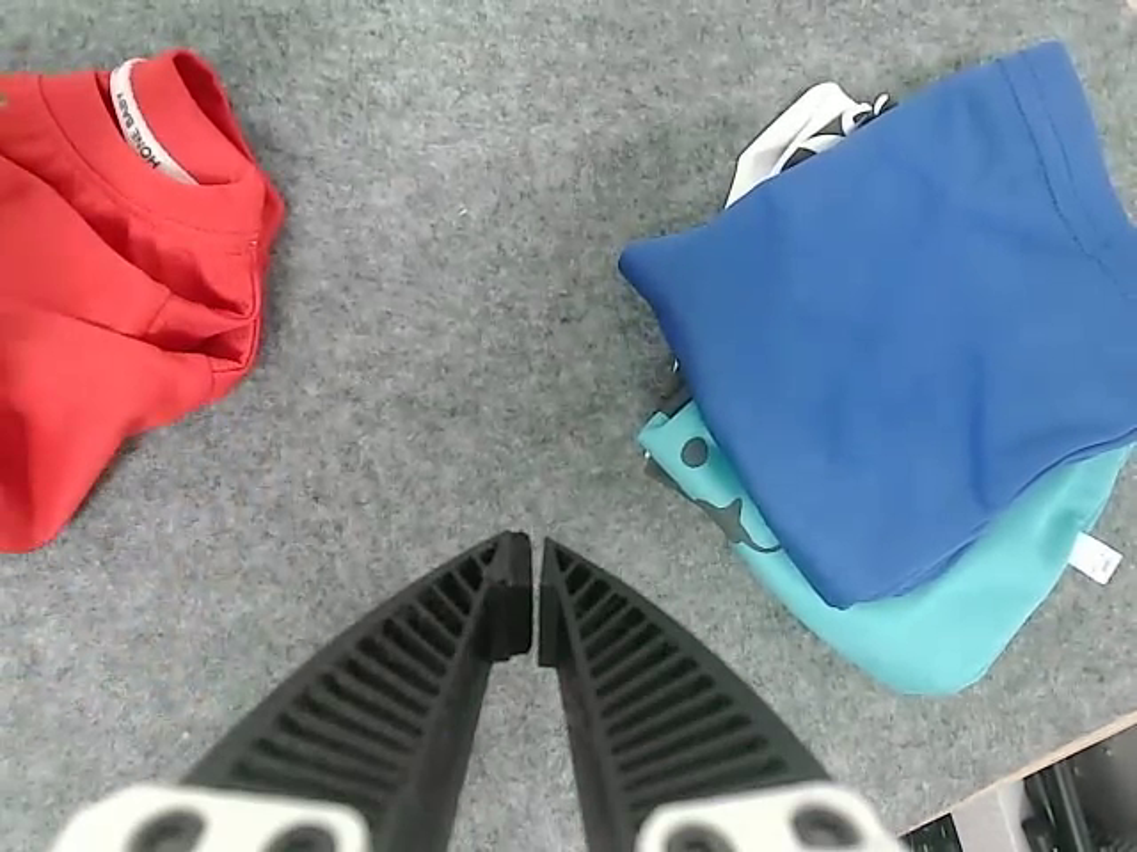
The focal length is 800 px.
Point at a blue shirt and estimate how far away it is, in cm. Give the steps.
Position in the image: (889, 320)
Opposite edges: (836, 148), (1018, 491)
Apparent size = sqrt((1018 - 836)^2 + (491 - 148)^2) = 388 px
Physical size: about 12.8 cm
Depth = focal length * physical size / apparent size = 800 * 12.8 / 388 = 26.4 cm
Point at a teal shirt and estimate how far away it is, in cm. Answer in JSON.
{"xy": [924, 629], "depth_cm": 26.4}
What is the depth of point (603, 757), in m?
0.086
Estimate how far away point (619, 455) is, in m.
0.303
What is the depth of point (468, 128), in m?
0.298
